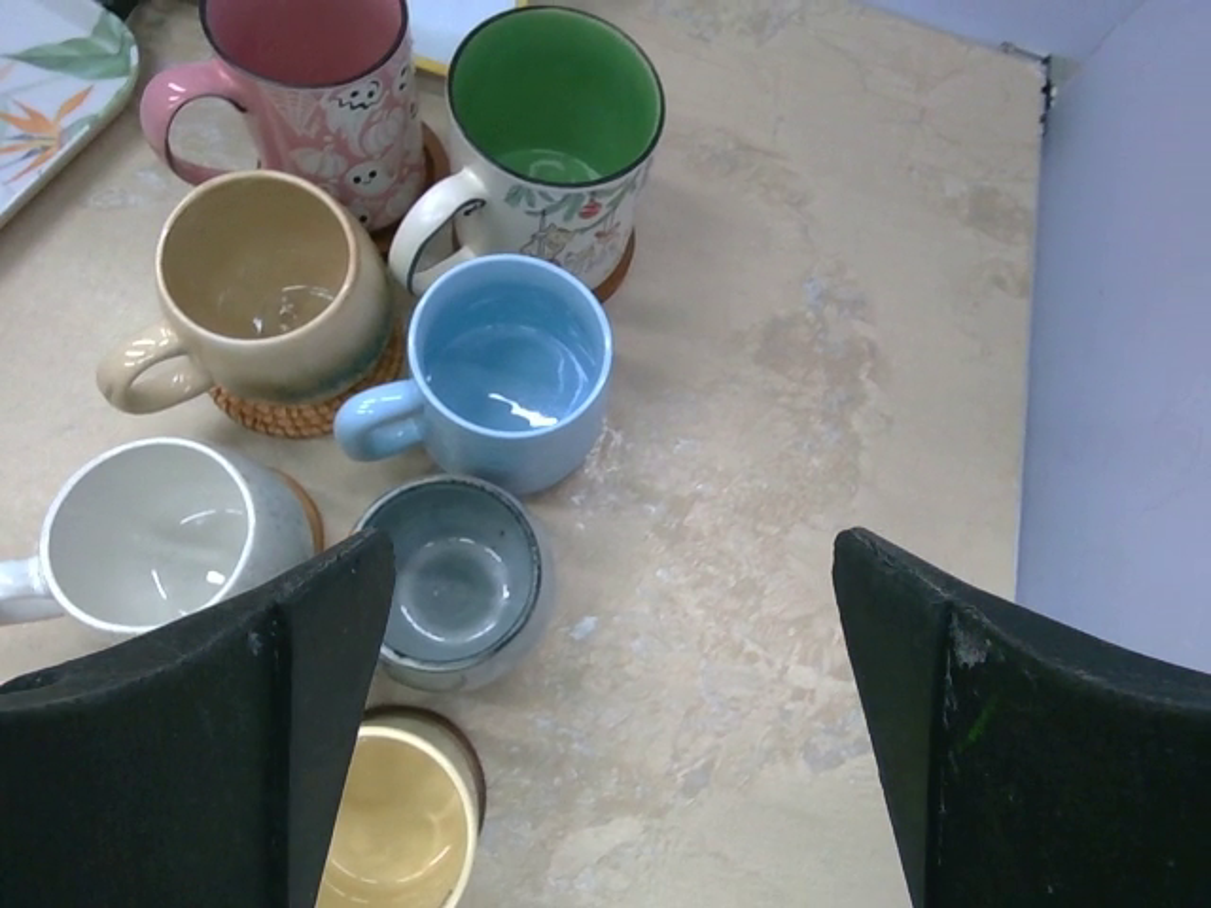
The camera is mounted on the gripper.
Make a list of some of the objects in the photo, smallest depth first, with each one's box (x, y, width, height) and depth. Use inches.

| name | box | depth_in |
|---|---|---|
| pink mug | [140, 0, 286, 231] | 12.5 |
| yellow cup | [316, 707, 170, 201] | 13.5 |
| white mug | [0, 437, 316, 200] | 13.6 |
| gray cup | [358, 475, 196, 217] | 14.9 |
| beige mug | [97, 170, 298, 244] | 15.1 |
| round woven coaster | [210, 327, 193, 112] | 15.6 |
| white mug with green interior | [390, 6, 274, 287] | 15.9 |
| light blue mug | [335, 253, 278, 241] | 16.3 |
| round woven coaster | [371, 125, 79, 132] | 17.5 |

